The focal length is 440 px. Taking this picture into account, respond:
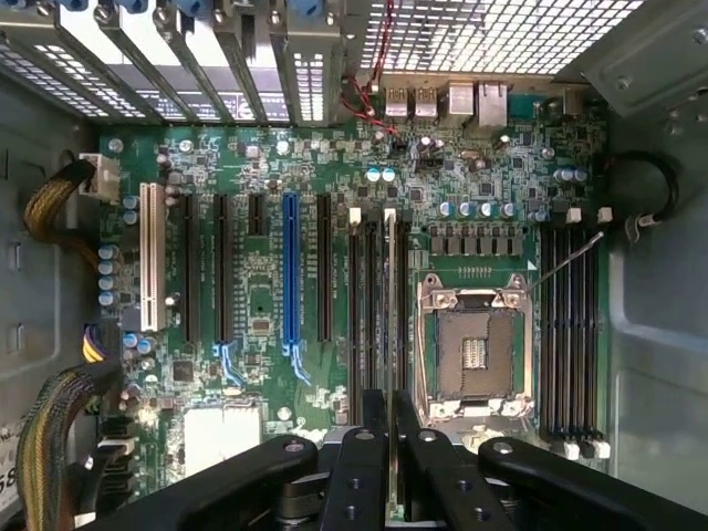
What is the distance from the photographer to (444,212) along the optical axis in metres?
0.27

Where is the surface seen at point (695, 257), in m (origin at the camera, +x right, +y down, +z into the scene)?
(0.176, -0.007, 0.222)

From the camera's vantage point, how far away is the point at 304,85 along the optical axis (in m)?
0.21

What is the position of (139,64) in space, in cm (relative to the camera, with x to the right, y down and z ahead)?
(-9.2, -8.9, 18.6)

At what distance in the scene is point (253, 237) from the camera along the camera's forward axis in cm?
26.9

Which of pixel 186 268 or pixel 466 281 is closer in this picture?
pixel 186 268

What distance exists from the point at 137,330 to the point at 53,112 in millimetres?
128

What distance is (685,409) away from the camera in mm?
226

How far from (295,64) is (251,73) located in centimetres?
2.6

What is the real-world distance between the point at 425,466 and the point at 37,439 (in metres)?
0.17

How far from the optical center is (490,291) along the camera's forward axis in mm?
275

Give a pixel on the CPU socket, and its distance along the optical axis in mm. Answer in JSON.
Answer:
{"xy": [469, 354], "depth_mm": 278}

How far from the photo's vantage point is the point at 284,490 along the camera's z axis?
9.4 centimetres

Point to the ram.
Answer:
(389, 310)

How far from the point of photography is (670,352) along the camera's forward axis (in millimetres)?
236

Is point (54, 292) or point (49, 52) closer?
point (49, 52)

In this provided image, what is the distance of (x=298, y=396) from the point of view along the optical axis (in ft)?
0.89

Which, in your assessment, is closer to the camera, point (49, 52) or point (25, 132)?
point (49, 52)

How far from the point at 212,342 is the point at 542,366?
21.1 centimetres
